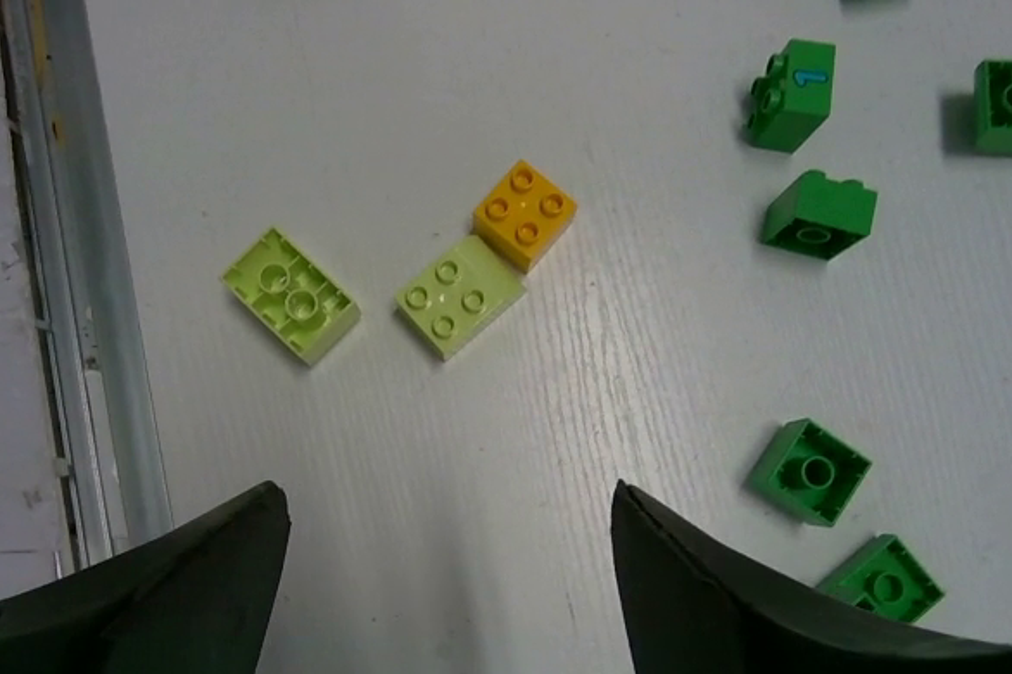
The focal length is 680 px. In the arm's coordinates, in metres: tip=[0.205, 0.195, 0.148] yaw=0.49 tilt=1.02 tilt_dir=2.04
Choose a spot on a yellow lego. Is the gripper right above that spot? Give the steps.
Yellow lego: at (524, 215)
Where the gripper would land: (452, 507)
Gap right in the image ≈ 0.029 m
Gap up in the image ≈ 0.120 m
Image right, in the arm's axes = (cos(yaw), sin(yaw)) = (cos(0.49), sin(0.49)) = (0.882, 0.471)
Image up, in the arm's axes = (-sin(yaw), cos(yaw)) = (-0.471, 0.882)
Move = gap right × image right + gap up × image up = 0.029 × (0.882, 0.471) + 0.120 × (-0.471, 0.882) = (-0.031, 0.119) m
Target = tip + move = (0.205, 0.195) + (-0.031, 0.119) = (0.174, 0.314) m
Length of the move = √((-0.031)² + 0.119²) = 0.123 m
Lined up (within 0.02 m)? 0.123 ≥ 0.02, so no
